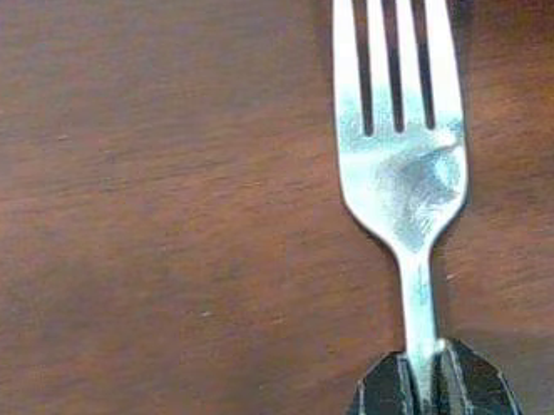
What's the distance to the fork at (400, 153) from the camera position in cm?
approx. 11.9 centimetres
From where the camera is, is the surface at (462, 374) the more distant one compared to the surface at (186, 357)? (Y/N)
N
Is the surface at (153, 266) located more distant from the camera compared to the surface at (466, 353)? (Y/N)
Y
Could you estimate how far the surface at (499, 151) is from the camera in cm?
approx. 11.7 centimetres
